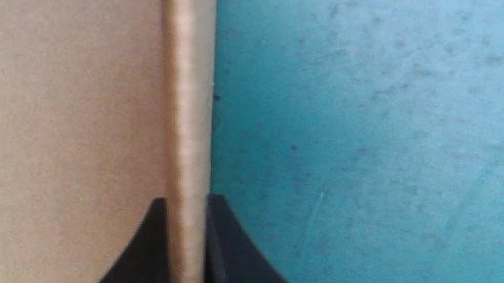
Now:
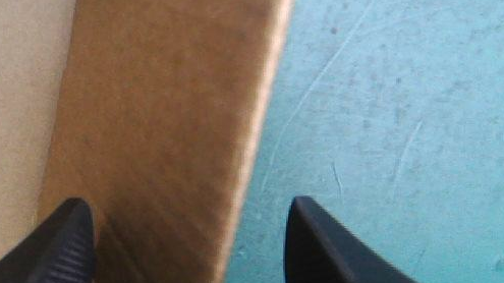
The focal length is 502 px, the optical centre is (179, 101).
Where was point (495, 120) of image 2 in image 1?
[413, 191]
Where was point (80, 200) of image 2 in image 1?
on the gripper
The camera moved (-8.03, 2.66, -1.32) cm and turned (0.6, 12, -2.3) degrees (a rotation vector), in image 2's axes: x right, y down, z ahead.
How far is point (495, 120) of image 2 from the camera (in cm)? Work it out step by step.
Match in image 1: (413, 191)
Lens distortion: small
Without the rotation = (413, 191) rotated by (-0.6, -12, 2.3) degrees = (292, 197)
Parallax in x = 292 − 495 = -203 px
Pixels from centre = 292 − 179 = 113 px
Depth = (focal length × move right − pixels from centre × move ahead) / parallax = (502 × (-8.03) − 113 × (-1.32)) / (-203) = (-4031.06 − (-149.16)) / (-203) = -3881.9 / (-203) = 19.1 cm
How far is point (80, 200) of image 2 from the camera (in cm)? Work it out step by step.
Match in image 1: it moves with the camera, so can't triangulate
Estimated depth ≈ 11.6 cm
